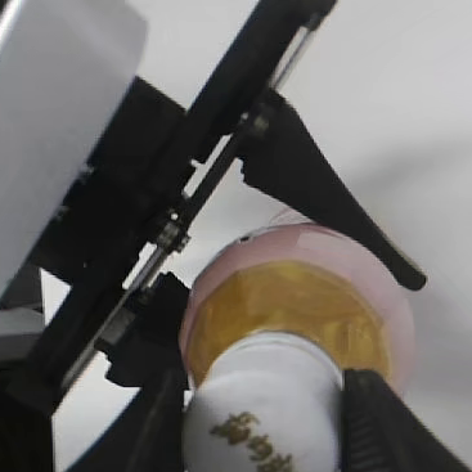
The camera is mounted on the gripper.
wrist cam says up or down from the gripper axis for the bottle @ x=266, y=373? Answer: up
